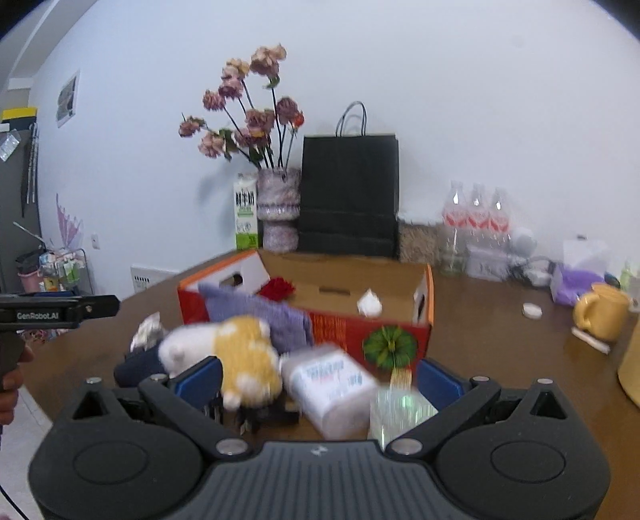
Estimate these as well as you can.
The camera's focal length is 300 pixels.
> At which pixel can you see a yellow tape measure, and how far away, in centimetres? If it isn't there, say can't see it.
can't see it
> Could you check if the white tissue pack at x=331, y=384 is closer to the camera than 60 centimeters? True or false? If it isn't there, say can't see it.
true
> The purple knitted cloth — depth in centimetres? Number only. If it isn't there, say can't see it.
30.2
> Give the pixel coordinates of a red flower. If it isn't there, say can't see it.
x=278, y=289
